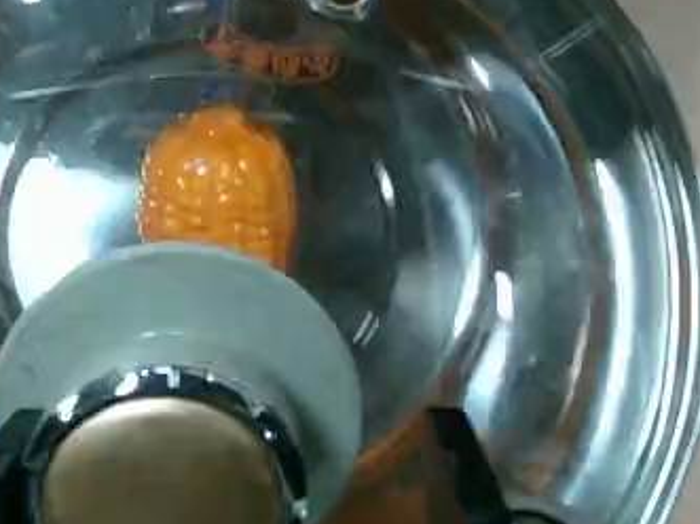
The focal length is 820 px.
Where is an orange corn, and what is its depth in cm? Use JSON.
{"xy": [216, 178], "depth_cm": 20.4}
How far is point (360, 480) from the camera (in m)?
0.196
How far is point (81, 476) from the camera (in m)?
0.119
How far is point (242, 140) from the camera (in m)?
0.211
